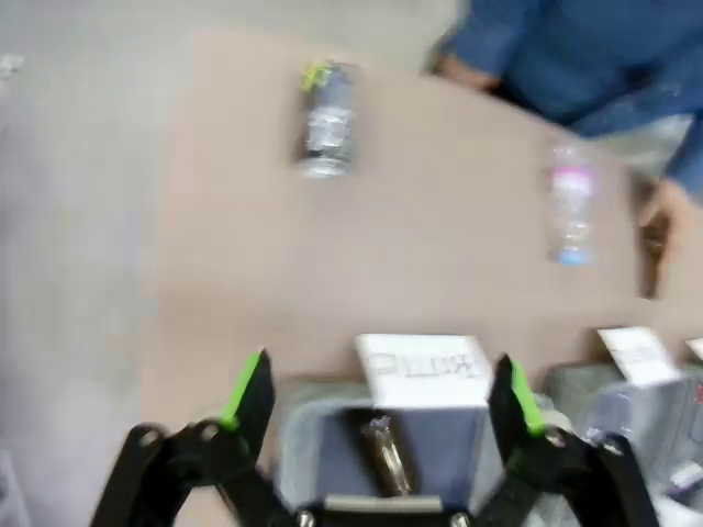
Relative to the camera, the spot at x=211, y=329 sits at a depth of 37.7 centimetres.
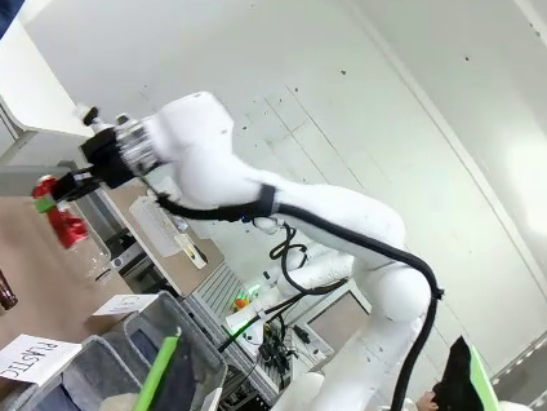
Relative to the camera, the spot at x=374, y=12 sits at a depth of 304.4 centimetres.
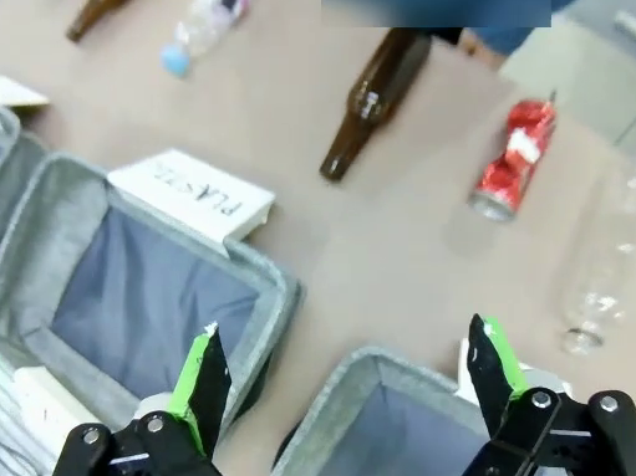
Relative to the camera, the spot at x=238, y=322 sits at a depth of 44.2 centimetres.
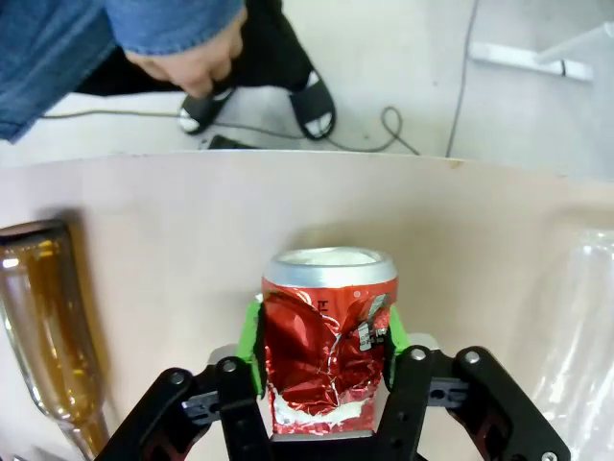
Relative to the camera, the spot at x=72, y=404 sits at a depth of 15.6 centimetres.
